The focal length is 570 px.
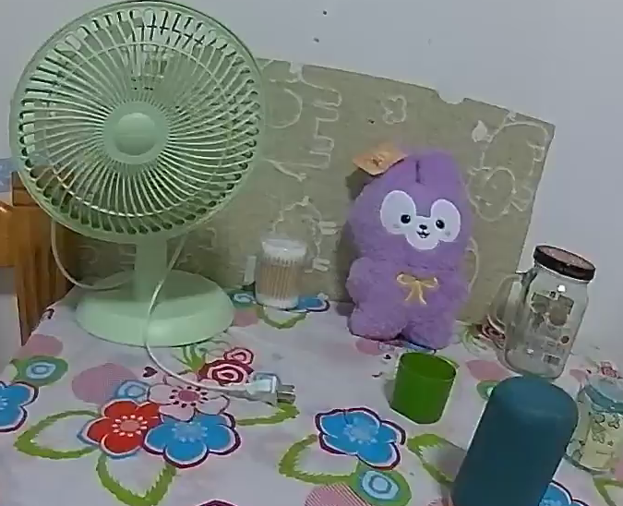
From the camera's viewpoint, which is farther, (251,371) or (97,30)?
(251,371)

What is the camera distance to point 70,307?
596mm

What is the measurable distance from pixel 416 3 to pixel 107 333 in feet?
1.648

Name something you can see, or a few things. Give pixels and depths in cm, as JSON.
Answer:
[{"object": "jar", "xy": [547, 315], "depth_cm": 58.7}, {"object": "toy", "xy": [409, 249], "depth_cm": 60.7}]

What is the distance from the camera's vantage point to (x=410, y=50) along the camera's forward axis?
636 millimetres

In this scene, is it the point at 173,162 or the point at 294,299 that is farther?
the point at 294,299

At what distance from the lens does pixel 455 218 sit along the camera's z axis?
2.063ft

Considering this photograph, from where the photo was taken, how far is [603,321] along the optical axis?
750mm

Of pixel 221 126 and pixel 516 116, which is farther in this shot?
pixel 516 116

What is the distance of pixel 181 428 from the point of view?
416mm

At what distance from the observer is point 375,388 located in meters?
0.523

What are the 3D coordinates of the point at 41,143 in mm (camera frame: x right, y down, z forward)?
(-220, -105, 437)

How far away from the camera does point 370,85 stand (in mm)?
648

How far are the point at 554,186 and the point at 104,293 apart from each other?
56.0cm

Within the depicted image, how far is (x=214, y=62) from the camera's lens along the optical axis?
44.7 centimetres

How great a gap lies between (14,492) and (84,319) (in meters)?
0.259

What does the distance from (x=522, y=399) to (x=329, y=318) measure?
0.351 m

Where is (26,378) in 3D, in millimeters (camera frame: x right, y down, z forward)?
(-254, 98, 452)
